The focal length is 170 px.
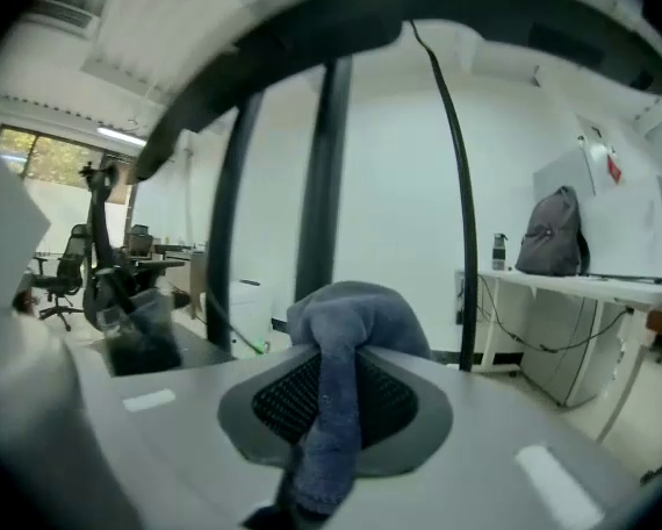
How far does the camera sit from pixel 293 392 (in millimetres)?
71

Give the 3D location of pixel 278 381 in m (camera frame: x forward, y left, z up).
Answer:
(0.063, 0.022, -0.047)

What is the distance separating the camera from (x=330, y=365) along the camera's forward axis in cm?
9.2

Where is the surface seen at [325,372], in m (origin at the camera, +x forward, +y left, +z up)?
(0.092, 0.004, -0.061)

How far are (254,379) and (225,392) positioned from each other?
0.042 ft

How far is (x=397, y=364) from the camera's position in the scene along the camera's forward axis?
73 millimetres

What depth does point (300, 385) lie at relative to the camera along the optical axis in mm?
76

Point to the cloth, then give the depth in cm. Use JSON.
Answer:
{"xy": [345, 346], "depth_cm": 9.2}

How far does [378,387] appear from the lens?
0.076m

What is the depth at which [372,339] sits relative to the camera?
3.91 inches

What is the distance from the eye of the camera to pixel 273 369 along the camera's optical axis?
7.0cm

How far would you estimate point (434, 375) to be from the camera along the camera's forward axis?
59mm
